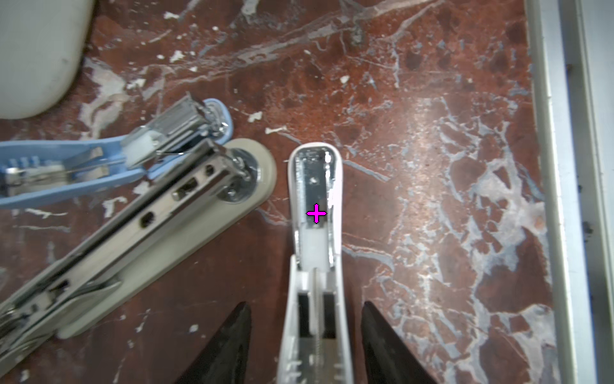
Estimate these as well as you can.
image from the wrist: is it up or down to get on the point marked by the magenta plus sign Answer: up
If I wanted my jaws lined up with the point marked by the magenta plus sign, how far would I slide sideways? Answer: right 6 mm
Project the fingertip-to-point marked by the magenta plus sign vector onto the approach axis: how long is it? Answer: 35 mm
